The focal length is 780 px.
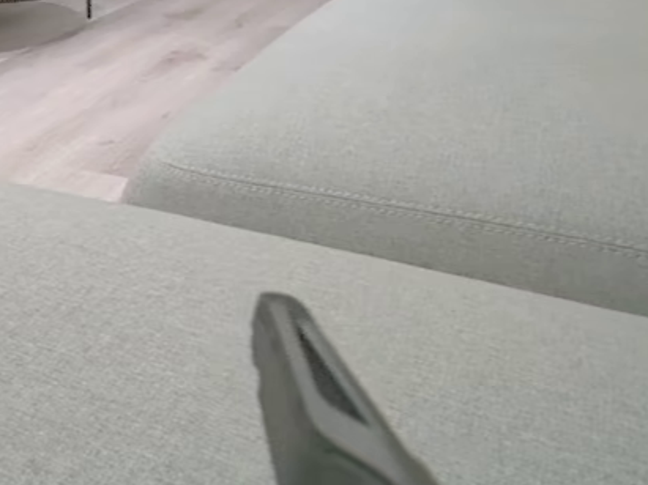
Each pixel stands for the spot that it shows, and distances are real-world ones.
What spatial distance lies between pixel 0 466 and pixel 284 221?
0.386m

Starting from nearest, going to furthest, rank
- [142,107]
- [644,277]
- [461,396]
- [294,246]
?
[461,396], [294,246], [644,277], [142,107]

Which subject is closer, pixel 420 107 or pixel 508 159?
pixel 508 159

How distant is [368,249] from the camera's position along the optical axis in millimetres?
618

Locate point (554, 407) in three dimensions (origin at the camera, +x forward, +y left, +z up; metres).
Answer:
(0.342, -0.087, -0.065)

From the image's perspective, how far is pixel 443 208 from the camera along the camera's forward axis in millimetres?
615

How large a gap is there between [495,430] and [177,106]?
1.560 metres

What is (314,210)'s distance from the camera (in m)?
0.626

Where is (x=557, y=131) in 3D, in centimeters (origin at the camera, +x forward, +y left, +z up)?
(68.7, -17.4, 8.6)

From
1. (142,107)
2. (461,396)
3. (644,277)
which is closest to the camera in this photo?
(461,396)

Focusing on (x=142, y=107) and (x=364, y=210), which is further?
(x=142, y=107)

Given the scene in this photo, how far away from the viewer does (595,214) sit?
60.7 cm

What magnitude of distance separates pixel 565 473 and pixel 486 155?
379 mm

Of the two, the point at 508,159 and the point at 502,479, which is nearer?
the point at 502,479

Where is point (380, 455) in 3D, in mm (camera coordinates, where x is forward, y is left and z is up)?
(84, -5, -22)

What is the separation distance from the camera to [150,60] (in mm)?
2104

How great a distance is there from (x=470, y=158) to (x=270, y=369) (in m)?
0.567

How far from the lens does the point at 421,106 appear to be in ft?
2.355

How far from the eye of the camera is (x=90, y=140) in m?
1.568

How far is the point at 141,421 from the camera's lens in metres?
0.297

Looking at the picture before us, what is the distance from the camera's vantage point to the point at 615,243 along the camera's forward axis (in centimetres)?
59.5

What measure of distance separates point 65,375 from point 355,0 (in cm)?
91.1

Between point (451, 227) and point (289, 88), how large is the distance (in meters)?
0.232
